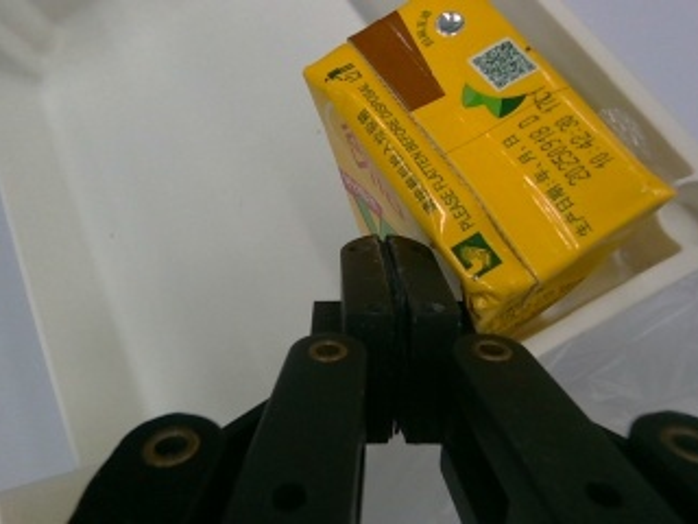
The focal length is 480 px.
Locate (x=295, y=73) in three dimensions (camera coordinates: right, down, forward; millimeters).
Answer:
(-26, -91, 229)

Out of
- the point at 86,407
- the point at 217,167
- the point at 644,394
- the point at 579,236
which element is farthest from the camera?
the point at 217,167

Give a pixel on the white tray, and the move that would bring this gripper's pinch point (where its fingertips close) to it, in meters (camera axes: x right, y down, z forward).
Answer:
(112, 140), offset (-0.130, -0.068, 0.129)

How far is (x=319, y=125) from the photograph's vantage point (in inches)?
8.57

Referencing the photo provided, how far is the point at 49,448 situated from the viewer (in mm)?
204

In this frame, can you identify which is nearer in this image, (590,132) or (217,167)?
(590,132)

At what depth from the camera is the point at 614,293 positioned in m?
0.101

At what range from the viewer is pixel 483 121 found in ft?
0.278

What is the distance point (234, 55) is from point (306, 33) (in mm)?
38

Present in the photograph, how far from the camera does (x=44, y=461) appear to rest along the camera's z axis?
0.202 metres

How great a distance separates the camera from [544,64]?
0.281 ft

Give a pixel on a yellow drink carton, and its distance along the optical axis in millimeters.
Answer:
[502, 140], 83 millimeters

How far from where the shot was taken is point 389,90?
0.086 m

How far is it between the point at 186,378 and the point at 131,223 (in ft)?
0.262

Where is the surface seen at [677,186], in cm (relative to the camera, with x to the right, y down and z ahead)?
(7.4, -1.7, 10.5)

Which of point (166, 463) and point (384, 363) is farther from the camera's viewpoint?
point (384, 363)

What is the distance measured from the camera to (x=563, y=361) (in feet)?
0.551

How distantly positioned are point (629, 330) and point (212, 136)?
0.642 feet

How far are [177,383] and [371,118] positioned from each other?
0.526ft
